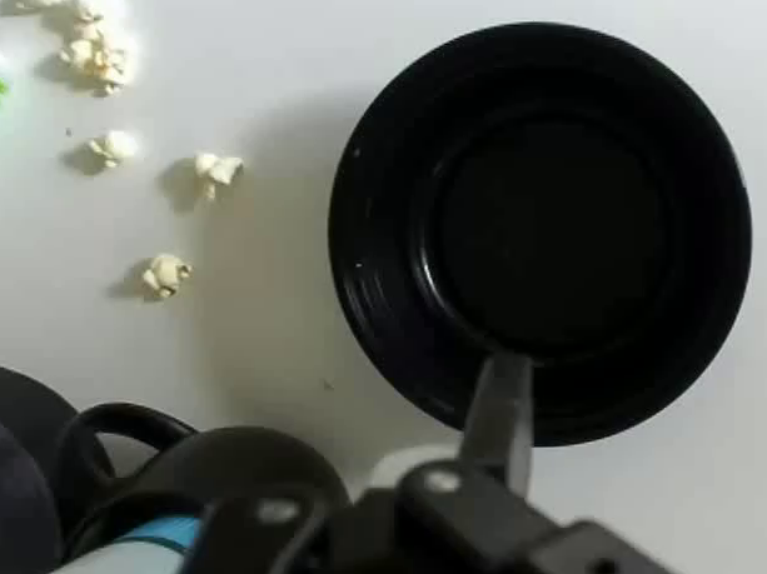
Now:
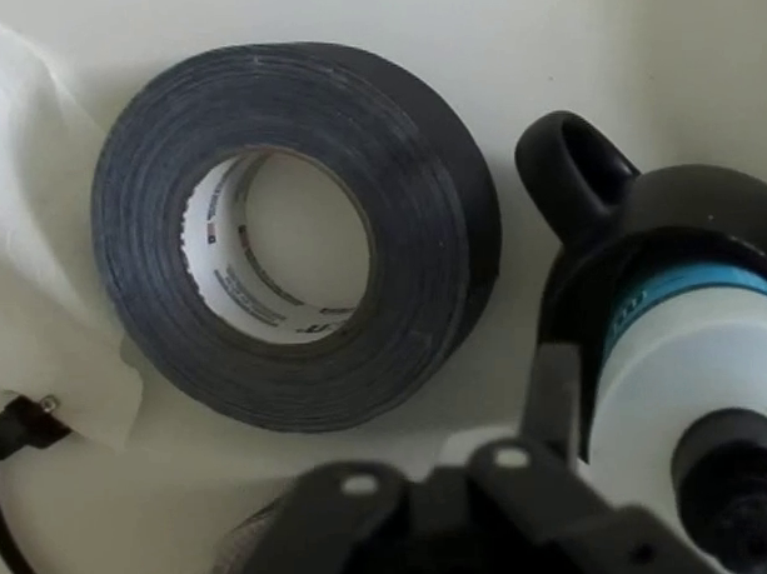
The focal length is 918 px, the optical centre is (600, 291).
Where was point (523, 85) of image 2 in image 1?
[122, 374]
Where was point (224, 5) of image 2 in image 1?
out of view
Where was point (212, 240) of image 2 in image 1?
out of view
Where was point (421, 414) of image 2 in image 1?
out of view
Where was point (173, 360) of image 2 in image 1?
out of view
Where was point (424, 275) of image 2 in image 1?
[26, 544]
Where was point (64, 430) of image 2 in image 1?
out of view
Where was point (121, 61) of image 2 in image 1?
out of view
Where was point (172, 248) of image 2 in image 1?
out of view
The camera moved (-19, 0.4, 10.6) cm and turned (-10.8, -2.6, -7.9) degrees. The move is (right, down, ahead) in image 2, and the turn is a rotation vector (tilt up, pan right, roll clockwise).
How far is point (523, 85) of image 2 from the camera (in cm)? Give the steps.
In image 1: (122, 374)
Lens distortion: small
Without the rotation = (122, 374) rotated by (10.8, 2.6, 7.9) degrees = (176, 138)
Parallax in x = 176 - 523 = -347 px
Pixels from centre = 176 - 600 = -424 px
Depth = (focal length * move right - pixels from centre * move ahead) / parallax = (918 * (-19) - (-424) * 10.6) / (-347) = (-17442 - (-4494.4)) / (-347) = -12947.6 / (-347) = 37.3 cm
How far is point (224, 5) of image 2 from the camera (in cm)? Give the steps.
In image 1: out of view, so can't triangulate
Depth by eye ~ 37.9 cm
